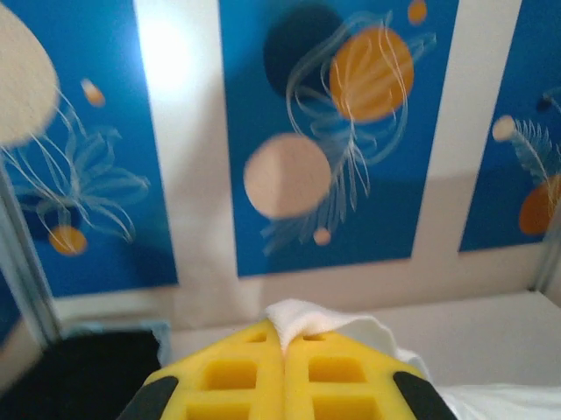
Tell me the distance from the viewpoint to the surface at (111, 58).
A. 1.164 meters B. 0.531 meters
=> B
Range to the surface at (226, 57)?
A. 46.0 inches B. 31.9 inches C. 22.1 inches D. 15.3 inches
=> C
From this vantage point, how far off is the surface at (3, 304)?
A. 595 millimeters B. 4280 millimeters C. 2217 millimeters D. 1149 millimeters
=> A
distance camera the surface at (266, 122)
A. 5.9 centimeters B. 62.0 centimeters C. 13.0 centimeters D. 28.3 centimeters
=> B
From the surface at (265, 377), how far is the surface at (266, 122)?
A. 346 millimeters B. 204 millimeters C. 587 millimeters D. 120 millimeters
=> C
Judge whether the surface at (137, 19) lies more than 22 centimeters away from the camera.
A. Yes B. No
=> A
